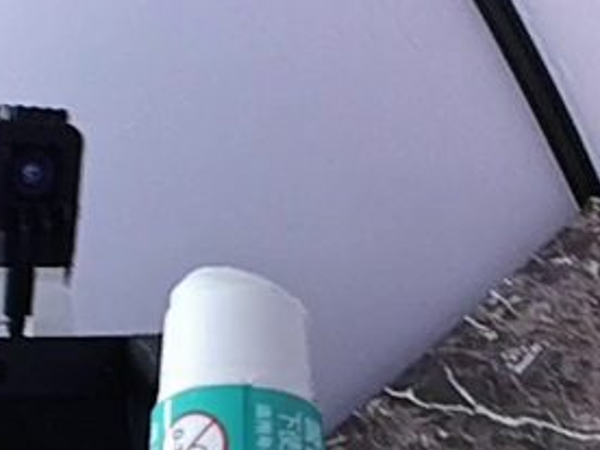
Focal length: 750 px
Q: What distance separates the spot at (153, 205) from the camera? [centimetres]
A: 71.5
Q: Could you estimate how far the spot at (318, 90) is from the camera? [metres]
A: 0.771
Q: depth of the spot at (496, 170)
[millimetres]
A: 867
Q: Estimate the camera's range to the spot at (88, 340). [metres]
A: 0.245
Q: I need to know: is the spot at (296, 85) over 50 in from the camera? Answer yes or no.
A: No.
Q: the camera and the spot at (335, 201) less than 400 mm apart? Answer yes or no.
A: No.
